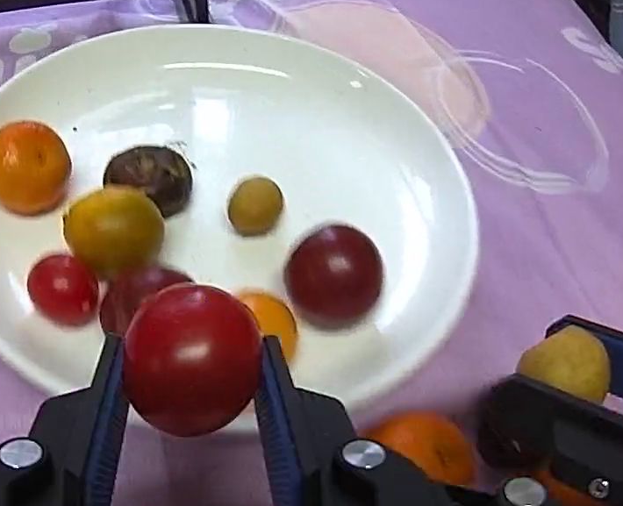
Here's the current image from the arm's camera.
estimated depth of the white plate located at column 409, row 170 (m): 0.291
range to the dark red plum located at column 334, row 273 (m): 0.209
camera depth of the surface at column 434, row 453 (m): 0.175
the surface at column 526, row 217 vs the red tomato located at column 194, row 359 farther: surface at column 526, row 217
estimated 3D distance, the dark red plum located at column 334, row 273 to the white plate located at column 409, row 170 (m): 0.107
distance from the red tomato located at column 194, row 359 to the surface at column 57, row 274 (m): 0.115
